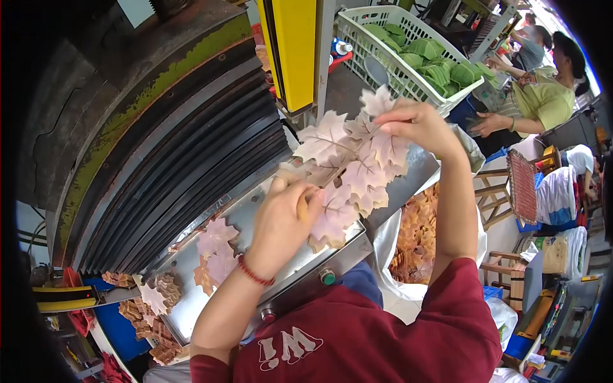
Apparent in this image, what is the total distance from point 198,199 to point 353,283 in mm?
379

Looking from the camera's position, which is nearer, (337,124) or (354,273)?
(337,124)

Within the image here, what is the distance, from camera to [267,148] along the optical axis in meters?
0.32

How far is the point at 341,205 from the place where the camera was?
12.28 inches

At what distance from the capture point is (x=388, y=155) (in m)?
0.32

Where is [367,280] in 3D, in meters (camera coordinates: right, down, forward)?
(0.127, 0.215, 0.459)

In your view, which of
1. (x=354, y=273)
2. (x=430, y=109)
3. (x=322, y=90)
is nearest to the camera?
(x=322, y=90)

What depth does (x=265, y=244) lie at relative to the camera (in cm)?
21.2

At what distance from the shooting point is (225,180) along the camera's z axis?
1.017 feet

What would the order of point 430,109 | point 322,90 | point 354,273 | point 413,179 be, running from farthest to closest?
1. point 354,273
2. point 413,179
3. point 430,109
4. point 322,90

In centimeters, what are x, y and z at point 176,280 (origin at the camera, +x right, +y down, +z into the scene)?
(-31.8, 19.0, 32.7)

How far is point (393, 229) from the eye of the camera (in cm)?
53.3

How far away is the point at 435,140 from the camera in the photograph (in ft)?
0.74

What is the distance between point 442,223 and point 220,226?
401 mm

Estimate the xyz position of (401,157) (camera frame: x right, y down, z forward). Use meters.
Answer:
(0.150, -0.070, 0.327)

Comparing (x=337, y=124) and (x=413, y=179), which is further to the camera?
(x=413, y=179)

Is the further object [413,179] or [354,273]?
[354,273]

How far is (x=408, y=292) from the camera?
517 millimetres

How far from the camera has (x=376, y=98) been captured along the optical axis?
29.5 cm

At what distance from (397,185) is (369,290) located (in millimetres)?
256

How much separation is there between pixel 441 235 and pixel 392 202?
12.3 cm

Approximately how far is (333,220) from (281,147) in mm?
160

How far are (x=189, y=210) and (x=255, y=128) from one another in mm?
190
